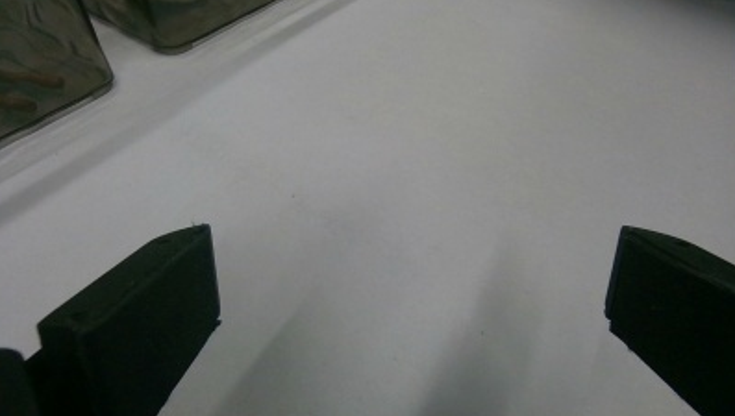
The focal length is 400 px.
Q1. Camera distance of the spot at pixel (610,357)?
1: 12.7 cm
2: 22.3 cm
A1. 1

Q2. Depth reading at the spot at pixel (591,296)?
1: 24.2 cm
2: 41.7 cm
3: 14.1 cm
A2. 3

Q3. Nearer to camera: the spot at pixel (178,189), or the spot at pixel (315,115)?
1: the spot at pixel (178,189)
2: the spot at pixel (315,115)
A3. 1

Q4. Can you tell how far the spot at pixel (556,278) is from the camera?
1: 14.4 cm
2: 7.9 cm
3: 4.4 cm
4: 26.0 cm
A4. 1

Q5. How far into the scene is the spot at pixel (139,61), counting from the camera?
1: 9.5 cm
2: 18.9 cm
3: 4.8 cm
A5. 2

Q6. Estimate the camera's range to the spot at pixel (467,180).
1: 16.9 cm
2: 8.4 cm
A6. 1

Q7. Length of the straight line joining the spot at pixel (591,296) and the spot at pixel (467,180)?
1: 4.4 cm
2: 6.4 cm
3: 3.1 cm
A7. 2

